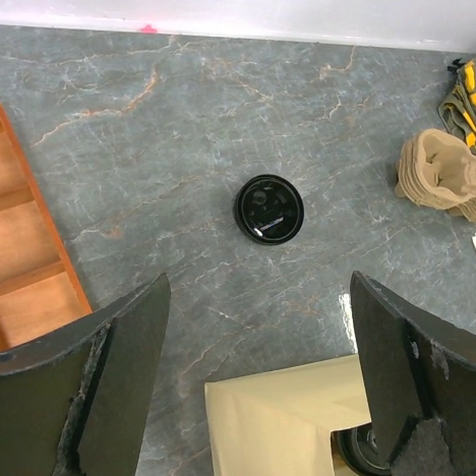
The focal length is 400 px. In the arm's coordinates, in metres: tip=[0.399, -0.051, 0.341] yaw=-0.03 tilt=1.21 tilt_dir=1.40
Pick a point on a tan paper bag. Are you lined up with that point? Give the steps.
Tan paper bag: pixel (272, 420)
Going straight down, the gripper lands at: (161, 332)
Offset right in the image ≈ 0.057 m
Offset up in the image ≈ -0.069 m
Image right, in the arm's axes = (cos(yaw), sin(yaw)) = (cos(-0.03), sin(-0.03)) = (1.000, -0.030)
Image up, in the arm's axes = (-sin(yaw), cos(yaw)) = (0.030, 1.000)
Move = offset right × image right + offset up × image up = 0.057 × (1.000, -0.030) + (-0.069) × (0.030, 1.000) = (0.055, -0.071) m
Goal = tip + move = (0.399, -0.051) + (0.055, -0.071) = (0.454, -0.122) m
Length of the move = √(0.055² + (-0.071)²) = 0.090 m
Lined up (within 0.02 m)? 0.090 ≥ 0.02, so no
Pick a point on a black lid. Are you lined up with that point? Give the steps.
Black lid: pixel (270, 212)
Going straight down, the gripper lands at: (161, 332)
Offset right in the image ≈ 0.125 m
Offset up in the image ≈ 0.151 m
Image right, in the arm's axes = (cos(yaw), sin(yaw)) = (cos(-0.03), sin(-0.03)) = (1.000, -0.030)
Image up, in the arm's axes = (-sin(yaw), cos(yaw)) = (0.030, 1.000)
Move = offset right × image right + offset up × image up = 0.125 × (1.000, -0.030) + 0.151 × (0.030, 1.000) = (0.130, 0.147) m
Goal = tip + move = (0.399, -0.051) + (0.130, 0.147) = (0.529, 0.096) m
Length of the move = √(0.130² + 0.147²) = 0.196 m
Lined up (within 0.02 m)? 0.196 ≥ 0.02, so no
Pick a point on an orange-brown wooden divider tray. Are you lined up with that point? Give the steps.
Orange-brown wooden divider tray: pixel (20, 290)
Going straight down, the gripper lands at: (161, 332)
Offset right in the image ≈ -0.144 m
Offset up in the image ≈ 0.039 m
Image right, in the arm's axes = (cos(yaw), sin(yaw)) = (cos(-0.03), sin(-0.03)) = (1.000, -0.030)
Image up, in the arm's axes = (-sin(yaw), cos(yaw)) = (0.030, 1.000)
Move = offset right × image right + offset up × image up = -0.144 × (1.000, -0.030) + 0.039 × (0.030, 1.000) = (-0.143, 0.043) m
Goal = tip + move = (0.399, -0.051) + (-0.143, 0.043) = (0.256, -0.008) m
Length of the move = √((-0.143)² + 0.043²) = 0.149 m
Lined up (within 0.02 m)? 0.149 ≥ 0.02, so no
